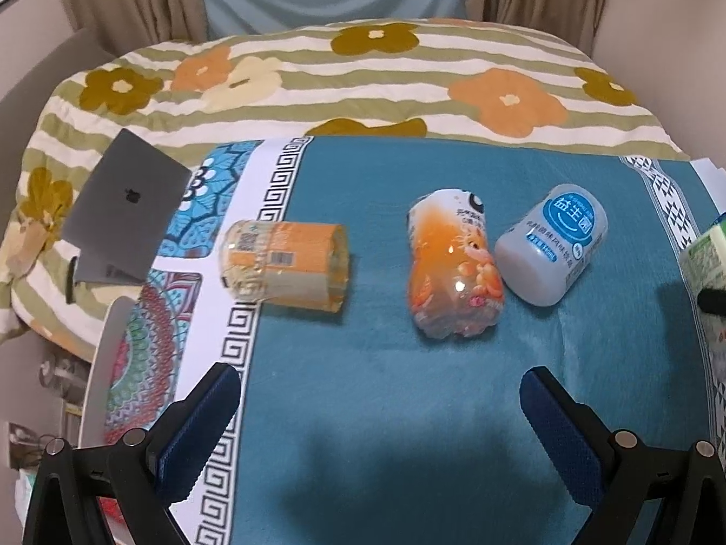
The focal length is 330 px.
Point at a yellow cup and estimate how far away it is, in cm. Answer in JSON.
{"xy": [288, 268], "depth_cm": 19.5}
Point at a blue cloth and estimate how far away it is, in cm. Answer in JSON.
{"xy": [412, 427], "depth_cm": 19.5}
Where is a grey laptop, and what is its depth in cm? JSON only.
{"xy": [125, 206], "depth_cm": 47.0}
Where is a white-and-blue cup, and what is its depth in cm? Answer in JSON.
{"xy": [553, 243], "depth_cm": 18.6}
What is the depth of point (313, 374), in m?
0.216
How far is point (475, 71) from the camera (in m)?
0.713
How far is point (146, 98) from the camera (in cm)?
74.6
